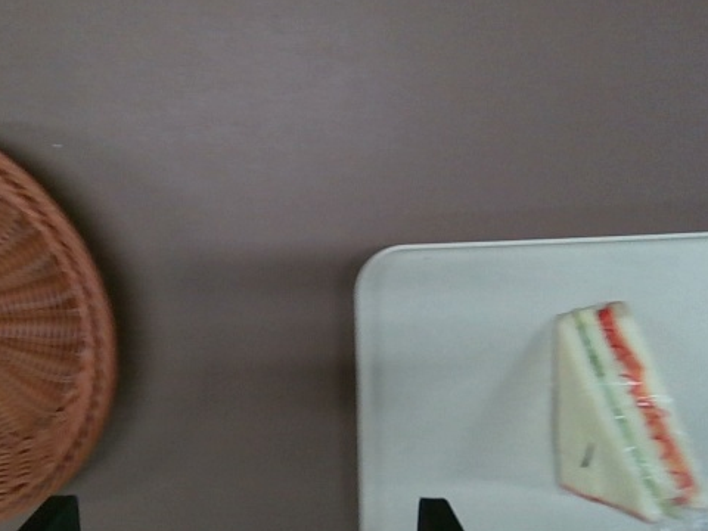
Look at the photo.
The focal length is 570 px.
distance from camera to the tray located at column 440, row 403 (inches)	17
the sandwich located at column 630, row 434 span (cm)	14
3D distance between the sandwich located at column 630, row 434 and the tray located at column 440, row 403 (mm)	128
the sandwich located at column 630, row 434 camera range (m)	0.36
